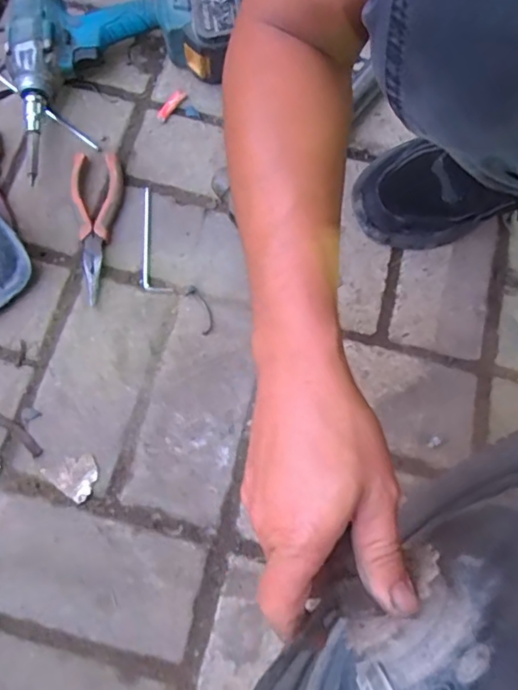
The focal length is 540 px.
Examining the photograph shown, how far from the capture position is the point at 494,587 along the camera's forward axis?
285 mm

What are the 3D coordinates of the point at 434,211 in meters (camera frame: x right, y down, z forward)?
(0.164, -0.126, 0.503)

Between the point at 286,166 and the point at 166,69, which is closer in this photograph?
the point at 286,166

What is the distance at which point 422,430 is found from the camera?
505mm

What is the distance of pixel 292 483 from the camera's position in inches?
10.59

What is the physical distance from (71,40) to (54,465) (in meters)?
0.415

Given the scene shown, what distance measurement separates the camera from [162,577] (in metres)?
0.470

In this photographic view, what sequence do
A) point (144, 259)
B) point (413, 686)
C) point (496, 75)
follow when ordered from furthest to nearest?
point (144, 259)
point (413, 686)
point (496, 75)

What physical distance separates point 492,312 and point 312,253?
12.44 inches

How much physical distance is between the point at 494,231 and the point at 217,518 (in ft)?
1.263

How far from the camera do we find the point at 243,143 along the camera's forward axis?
307 millimetres

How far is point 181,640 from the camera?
0.463 m

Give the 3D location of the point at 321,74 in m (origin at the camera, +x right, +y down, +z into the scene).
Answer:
(0.038, -0.161, 0.306)

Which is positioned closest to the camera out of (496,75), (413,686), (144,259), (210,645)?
(496,75)

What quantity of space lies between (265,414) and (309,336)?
0.047 metres

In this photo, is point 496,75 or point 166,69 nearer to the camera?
point 496,75

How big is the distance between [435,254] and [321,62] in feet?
0.938

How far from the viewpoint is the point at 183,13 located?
0.502 m

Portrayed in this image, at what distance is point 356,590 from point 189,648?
23.1cm

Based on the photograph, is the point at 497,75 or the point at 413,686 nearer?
the point at 497,75

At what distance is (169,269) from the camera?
522 millimetres

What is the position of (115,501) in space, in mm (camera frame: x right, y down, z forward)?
(-123, 131, 481)

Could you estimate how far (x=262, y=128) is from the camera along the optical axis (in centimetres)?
30.0
